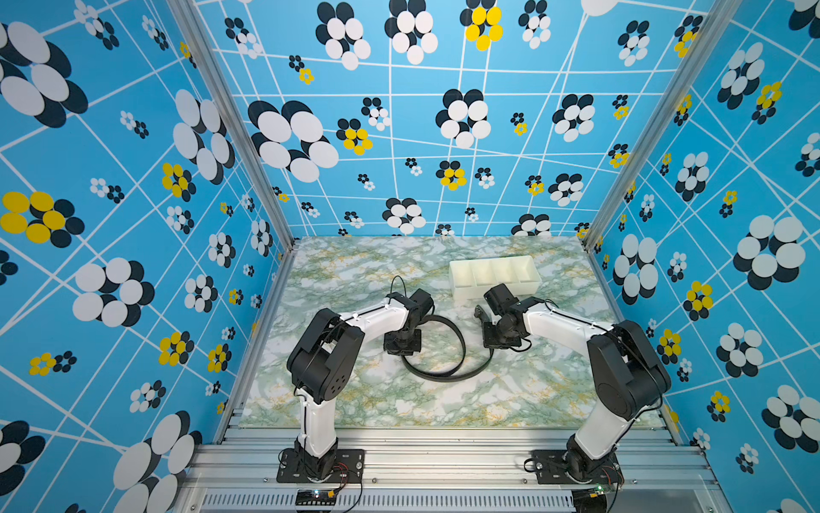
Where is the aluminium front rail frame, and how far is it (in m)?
(439, 457), 0.796 m
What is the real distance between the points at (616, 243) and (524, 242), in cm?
30.9
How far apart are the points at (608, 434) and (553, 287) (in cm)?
59.2
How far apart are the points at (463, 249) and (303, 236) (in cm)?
63.4
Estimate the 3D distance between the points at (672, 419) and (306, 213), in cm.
131.3
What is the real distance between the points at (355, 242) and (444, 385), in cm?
64.4
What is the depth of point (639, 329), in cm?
50.5
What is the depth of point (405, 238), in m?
1.241
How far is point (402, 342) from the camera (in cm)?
81.0
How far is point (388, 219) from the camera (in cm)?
119.6
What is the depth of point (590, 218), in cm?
118.1
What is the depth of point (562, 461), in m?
0.750
